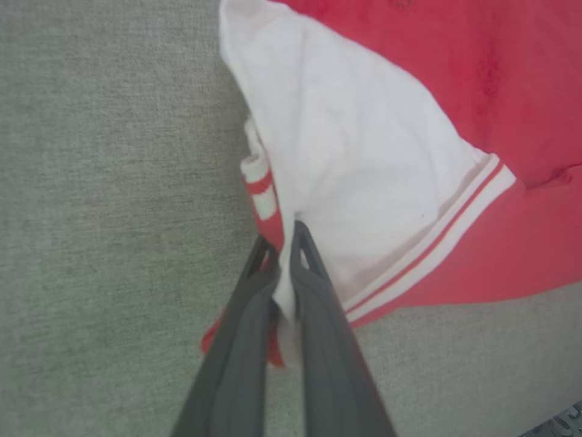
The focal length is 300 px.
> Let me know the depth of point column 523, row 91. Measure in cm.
17.8
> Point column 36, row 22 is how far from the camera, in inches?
4.7
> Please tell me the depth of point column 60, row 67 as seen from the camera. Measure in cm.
12.1
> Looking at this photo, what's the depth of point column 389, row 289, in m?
0.141
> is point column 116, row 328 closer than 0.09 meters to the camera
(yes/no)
no
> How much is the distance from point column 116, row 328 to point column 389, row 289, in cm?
11.9
